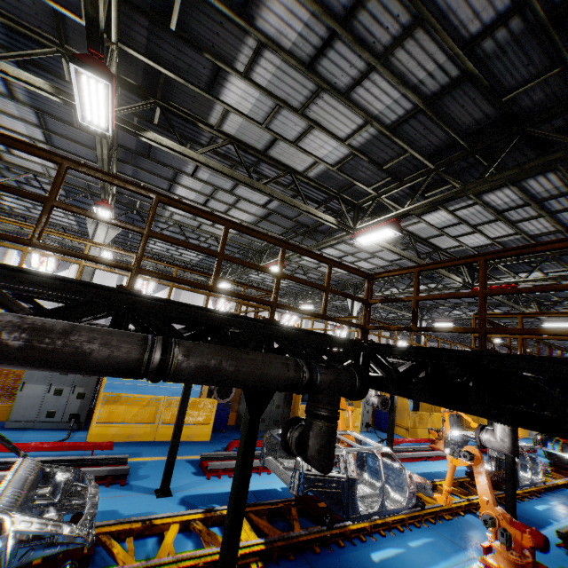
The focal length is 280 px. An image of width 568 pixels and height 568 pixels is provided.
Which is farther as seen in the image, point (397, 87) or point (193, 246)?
point (397, 87)

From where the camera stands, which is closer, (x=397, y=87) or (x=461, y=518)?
(x=397, y=87)

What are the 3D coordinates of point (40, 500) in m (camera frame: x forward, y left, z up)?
(4.69, 4.02, -3.58)

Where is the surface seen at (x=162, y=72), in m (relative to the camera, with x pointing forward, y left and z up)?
(6.09, 2.60, 4.54)

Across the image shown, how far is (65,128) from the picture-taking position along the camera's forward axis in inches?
338

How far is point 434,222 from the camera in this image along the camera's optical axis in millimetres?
10391

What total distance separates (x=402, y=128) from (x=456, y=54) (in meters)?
1.78

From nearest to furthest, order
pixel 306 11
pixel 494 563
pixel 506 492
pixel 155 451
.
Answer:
pixel 306 11, pixel 494 563, pixel 506 492, pixel 155 451

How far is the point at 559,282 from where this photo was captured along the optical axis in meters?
14.0

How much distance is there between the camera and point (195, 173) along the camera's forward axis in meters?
9.83

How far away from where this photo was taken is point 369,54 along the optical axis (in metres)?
5.06

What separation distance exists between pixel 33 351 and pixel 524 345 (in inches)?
461

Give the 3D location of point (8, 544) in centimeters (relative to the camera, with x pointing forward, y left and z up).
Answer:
(348, 337, -319)

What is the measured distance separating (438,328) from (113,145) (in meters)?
10.2

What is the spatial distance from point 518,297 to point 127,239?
23975 millimetres

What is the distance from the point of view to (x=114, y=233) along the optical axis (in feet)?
41.8

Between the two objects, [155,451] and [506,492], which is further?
[155,451]

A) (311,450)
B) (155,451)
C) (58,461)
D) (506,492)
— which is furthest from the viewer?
(155,451)

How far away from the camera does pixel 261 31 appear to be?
5051 millimetres

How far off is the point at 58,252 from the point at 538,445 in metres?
21.6

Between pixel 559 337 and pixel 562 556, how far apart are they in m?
5.83

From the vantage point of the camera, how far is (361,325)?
5.36 meters

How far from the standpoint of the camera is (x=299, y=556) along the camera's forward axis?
5.50 meters
